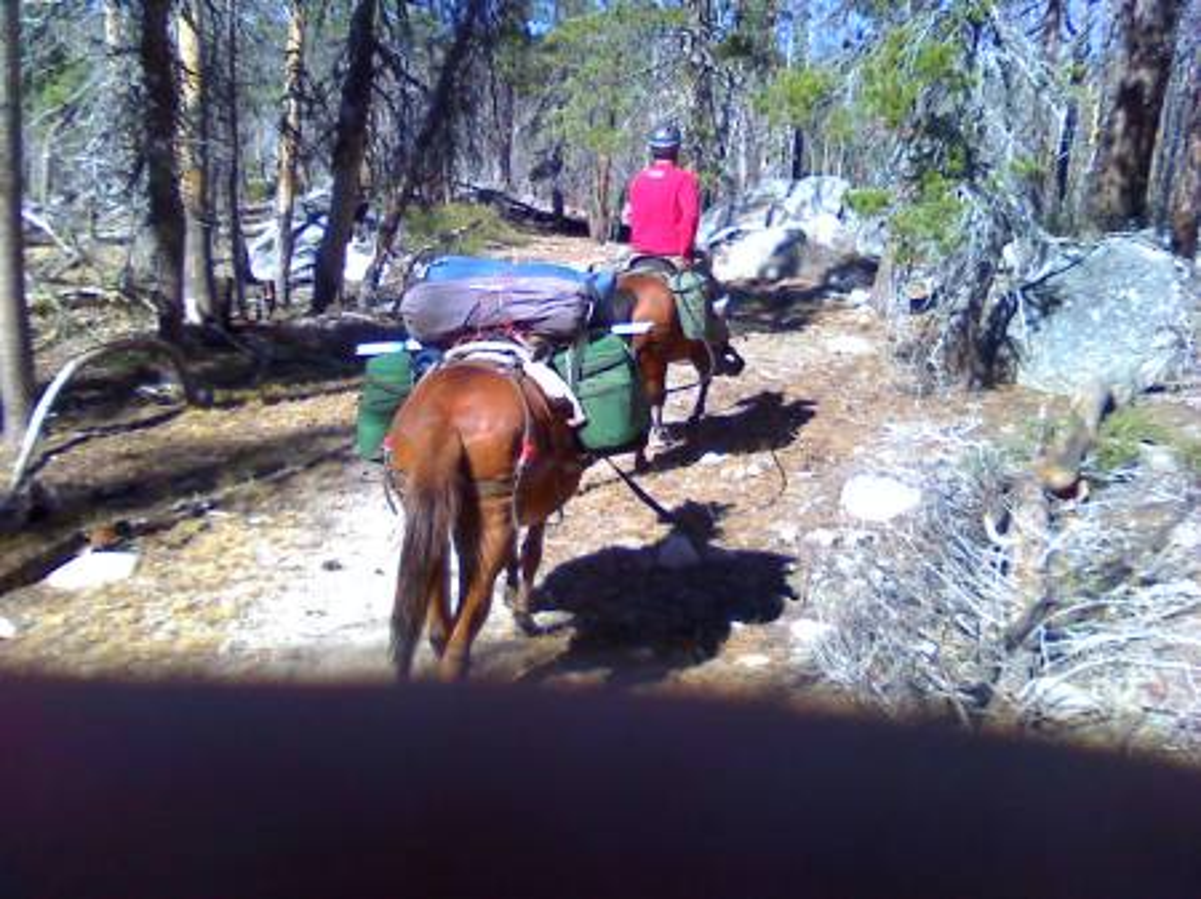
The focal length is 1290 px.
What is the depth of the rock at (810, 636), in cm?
642.2
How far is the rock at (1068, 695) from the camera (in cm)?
503.9
